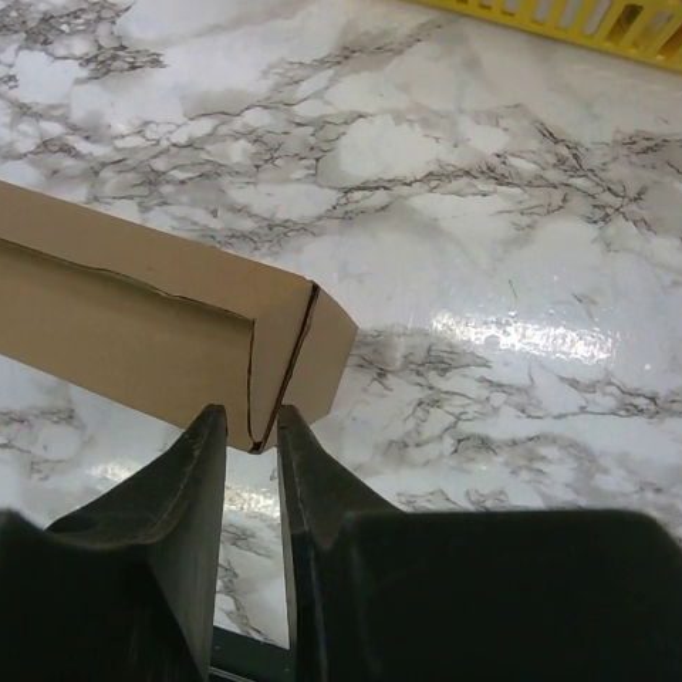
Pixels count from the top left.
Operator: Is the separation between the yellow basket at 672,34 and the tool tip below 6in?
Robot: No.
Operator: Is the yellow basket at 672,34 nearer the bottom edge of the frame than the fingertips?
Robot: No.
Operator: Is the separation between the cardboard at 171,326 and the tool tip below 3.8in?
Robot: Yes.
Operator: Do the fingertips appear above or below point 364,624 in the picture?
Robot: Above.
